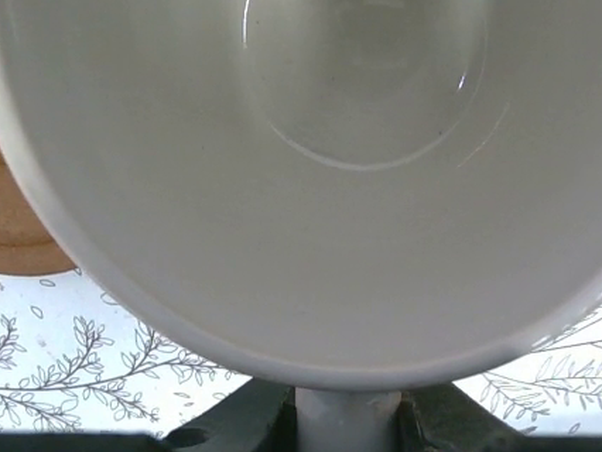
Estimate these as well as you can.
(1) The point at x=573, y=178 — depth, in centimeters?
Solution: Around 8.0 cm.
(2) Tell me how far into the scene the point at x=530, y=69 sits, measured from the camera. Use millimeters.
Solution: Around 101 mm.
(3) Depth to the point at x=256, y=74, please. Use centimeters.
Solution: Around 13.2 cm.
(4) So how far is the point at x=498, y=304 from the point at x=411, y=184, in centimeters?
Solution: Around 4.7 cm.
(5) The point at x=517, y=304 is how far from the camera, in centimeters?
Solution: Around 7.0 cm.
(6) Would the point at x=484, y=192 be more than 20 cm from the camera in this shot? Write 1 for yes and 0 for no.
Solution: 0
